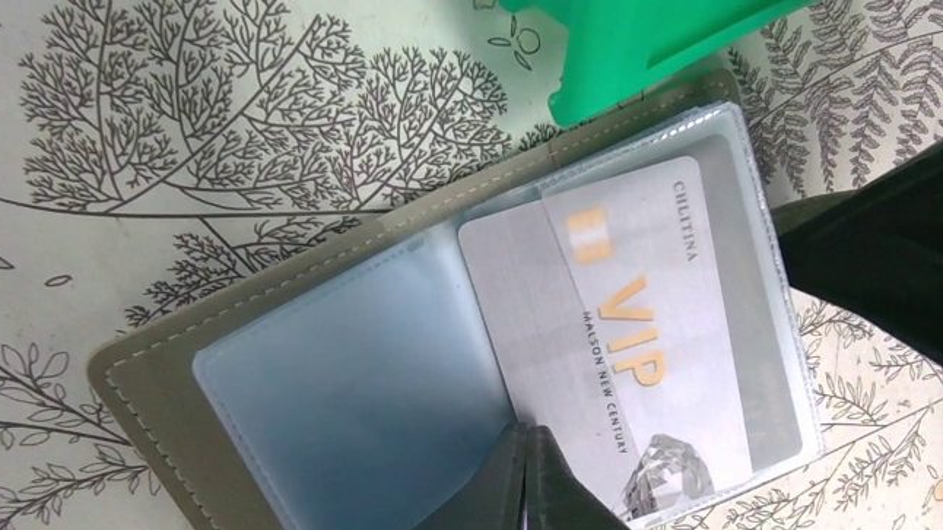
Any idea how wide the silvery VIP credit card is (m)?
Around 0.056 m
Where along the depth axis is the silvery VIP credit card, counting from the camera (m)?
Around 0.144 m
